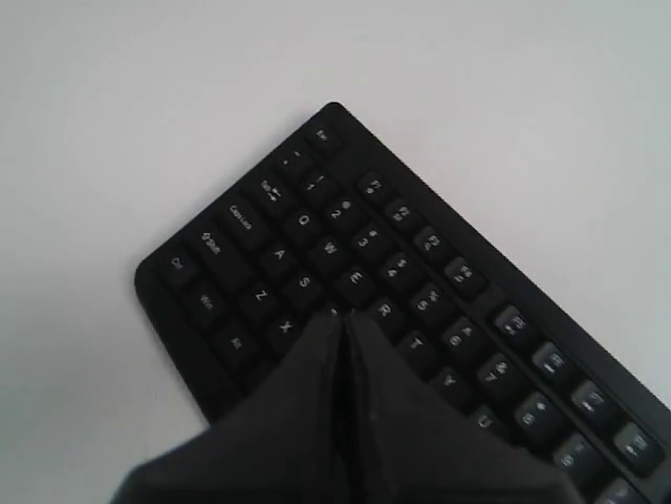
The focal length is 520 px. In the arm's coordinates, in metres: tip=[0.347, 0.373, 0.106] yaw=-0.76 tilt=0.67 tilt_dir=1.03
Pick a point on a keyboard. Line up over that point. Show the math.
Keyboard: at (329, 226)
Spot straight below the gripper: (376, 381)
Error right in the picture: about -0.020 m
Error up in the picture: about 0.069 m
Picture right, in the arm's axes = (cos(yaw), sin(yaw)) = (cos(-0.76), sin(-0.76)) = (0.725, -0.689)
Picture up, in the arm's axes = (-sin(yaw), cos(yaw)) = (0.689, 0.725)
Move = error right * picture right + error up * picture up = -0.020 * (0.725, -0.689) + 0.069 * (0.689, 0.725) = (0.033, 0.064) m
Target = tip + move = (0.347, 0.373) + (0.033, 0.064) = (0.380, 0.437) m
Length of the move = sqrt(0.033^2 + 0.064^2) = 0.072 m
Already lined up (within 0.02 m)? 0.072 >= 0.02, so no
